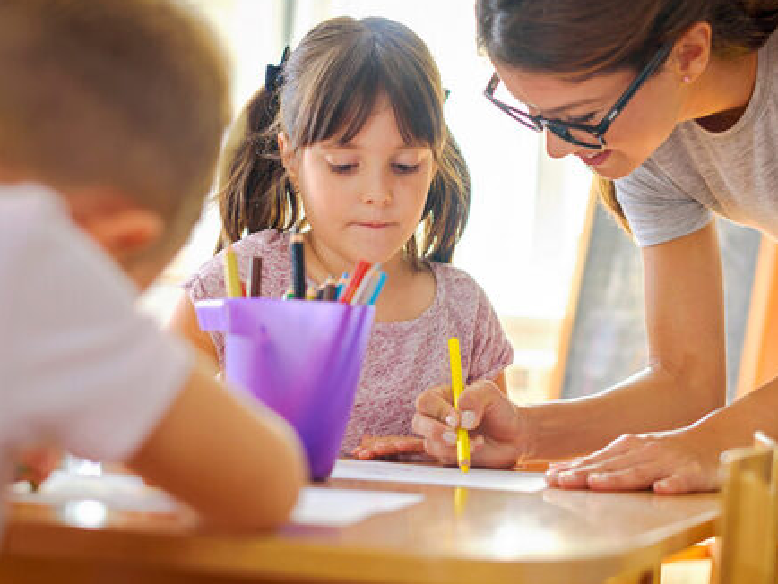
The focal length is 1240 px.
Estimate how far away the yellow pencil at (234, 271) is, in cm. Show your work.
Edges: (227, 246), (237, 298)
Real size across the line of sight ≈ 4.1 cm
Apparent size = √((237 - 227)² + (298 - 246)²) = 53 px
Depth = focal length · real size / apparent size = 1240 · 4.1 / 53 = 95.9 cm
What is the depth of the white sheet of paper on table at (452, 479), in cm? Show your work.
Edges: (333, 469), (546, 484)
Real size across the line of sight ≈ 17.8 cm
Apparent size = √((546 - 333)² + (484 - 469)²) = 214 px
Depth = focal length · real size / apparent size = 1240 · 17.8 / 214 = 103.1 cm
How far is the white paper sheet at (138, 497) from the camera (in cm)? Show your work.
Edges: (13, 487), (420, 502)
Real size across the line of sight ≈ 25.0 cm
Apparent size = √((420 - 13)² + (502 - 487)²) = 407 px
Depth = focal length · real size / apparent size = 1240 · 25.0 / 407 = 76.2 cm
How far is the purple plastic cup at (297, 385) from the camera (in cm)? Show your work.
Edges: (311, 300), (312, 480)
Real size across the line of sight ≈ 13.3 cm
Apparent size = √((312 - 311)² + (480 - 300)²) = 180 px
Depth = focal length · real size / apparent size = 1240 · 13.3 / 180 = 91.6 cm
